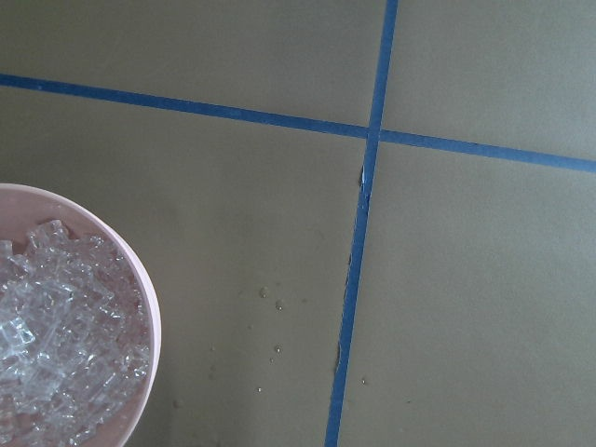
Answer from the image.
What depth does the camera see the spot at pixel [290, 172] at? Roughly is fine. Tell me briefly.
It's roughly 15 inches from the lens.
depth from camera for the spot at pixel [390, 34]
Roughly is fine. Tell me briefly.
About 15 inches from the camera.
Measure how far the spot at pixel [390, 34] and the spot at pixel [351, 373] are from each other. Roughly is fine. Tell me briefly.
It comes to 12 inches.
